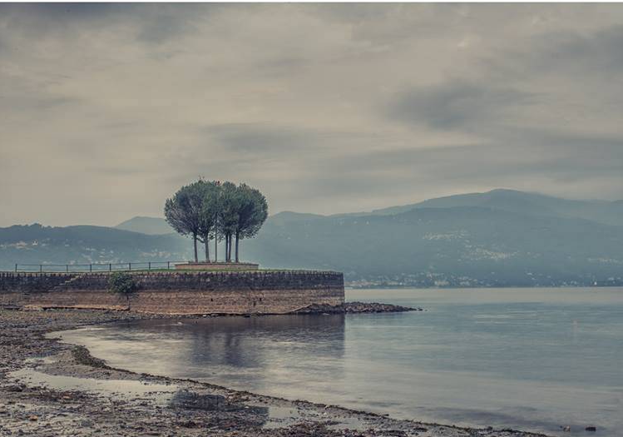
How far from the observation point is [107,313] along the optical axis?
7254 centimetres

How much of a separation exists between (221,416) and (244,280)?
56.6 meters

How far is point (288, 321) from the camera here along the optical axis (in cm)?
6797

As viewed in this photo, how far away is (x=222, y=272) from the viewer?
249 ft

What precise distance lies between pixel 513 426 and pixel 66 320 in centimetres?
5185

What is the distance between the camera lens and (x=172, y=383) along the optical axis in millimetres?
26482

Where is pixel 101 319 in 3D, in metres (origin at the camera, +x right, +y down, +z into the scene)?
(-20.23, 9.76, 66.60)

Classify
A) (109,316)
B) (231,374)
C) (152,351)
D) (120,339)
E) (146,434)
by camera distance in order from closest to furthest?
(146,434) → (231,374) → (152,351) → (120,339) → (109,316)

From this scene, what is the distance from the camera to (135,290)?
247ft

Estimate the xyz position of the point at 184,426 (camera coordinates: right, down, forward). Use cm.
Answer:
(-329, 539, 1766)

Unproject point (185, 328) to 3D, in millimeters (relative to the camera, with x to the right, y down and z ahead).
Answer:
(-10581, 9281, 57759)

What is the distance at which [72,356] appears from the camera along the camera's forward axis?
3410cm

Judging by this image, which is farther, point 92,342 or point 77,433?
point 92,342

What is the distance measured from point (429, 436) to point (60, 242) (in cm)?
5642

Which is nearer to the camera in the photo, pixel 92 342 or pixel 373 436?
pixel 373 436

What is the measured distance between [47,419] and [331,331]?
40.1 meters

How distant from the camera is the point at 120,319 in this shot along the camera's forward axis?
69042 millimetres

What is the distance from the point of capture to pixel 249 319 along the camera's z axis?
70290 millimetres

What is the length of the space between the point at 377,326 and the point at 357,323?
391 cm

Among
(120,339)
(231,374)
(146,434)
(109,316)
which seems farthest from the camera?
(109,316)

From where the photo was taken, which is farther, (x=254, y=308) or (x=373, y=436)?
(x=254, y=308)

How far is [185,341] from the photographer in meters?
45.4

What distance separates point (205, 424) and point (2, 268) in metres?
51.5
